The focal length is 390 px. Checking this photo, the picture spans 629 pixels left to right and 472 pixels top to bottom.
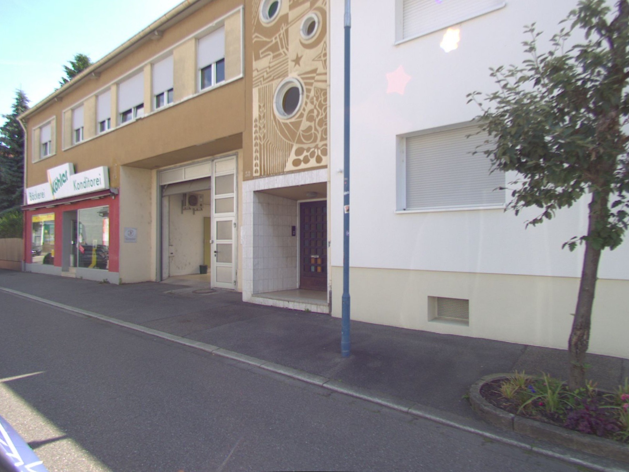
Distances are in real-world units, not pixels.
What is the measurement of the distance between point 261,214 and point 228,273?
2.95 metres

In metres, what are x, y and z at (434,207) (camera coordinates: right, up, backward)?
(1.88, 0.44, -6.16)

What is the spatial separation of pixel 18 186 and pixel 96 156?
12.1m

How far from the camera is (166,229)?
555 inches

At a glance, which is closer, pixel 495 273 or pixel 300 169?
pixel 495 273

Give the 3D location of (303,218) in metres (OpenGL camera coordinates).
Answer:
(-0.27, 0.42, -9.93)

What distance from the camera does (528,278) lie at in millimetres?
5330

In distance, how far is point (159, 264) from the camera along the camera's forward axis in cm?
1376

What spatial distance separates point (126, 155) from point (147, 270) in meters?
3.92

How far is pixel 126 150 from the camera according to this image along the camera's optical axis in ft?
42.6

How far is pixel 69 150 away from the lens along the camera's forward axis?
16180mm

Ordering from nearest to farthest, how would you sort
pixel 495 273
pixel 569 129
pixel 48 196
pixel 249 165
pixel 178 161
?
1. pixel 569 129
2. pixel 495 273
3. pixel 249 165
4. pixel 178 161
5. pixel 48 196

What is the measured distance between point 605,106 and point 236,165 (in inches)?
360

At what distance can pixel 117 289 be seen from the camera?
12351mm

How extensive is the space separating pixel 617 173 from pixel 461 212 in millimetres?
2665

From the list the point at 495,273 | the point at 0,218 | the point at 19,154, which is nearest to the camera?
the point at 495,273

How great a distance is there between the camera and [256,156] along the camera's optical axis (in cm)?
898

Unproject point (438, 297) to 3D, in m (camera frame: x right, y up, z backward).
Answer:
(2.03, -0.97, -6.43)

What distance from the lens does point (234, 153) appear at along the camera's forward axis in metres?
11.1

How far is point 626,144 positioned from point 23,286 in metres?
17.0

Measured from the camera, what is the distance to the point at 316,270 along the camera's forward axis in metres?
9.70

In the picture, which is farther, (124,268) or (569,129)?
(124,268)

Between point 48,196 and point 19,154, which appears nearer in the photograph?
point 48,196
